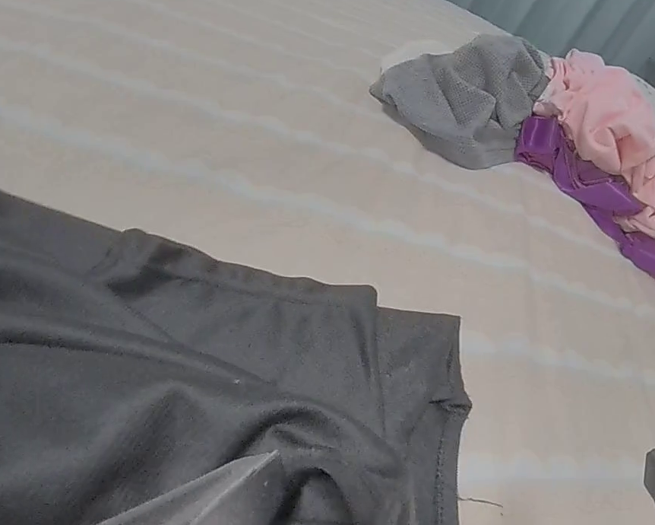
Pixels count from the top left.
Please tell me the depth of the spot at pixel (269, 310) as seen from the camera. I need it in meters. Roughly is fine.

about 0.19 meters

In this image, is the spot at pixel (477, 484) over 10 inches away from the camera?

no

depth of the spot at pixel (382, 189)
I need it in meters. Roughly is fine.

about 0.29 meters

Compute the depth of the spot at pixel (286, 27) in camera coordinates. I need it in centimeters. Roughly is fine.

about 45 centimeters

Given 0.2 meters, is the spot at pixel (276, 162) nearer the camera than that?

no

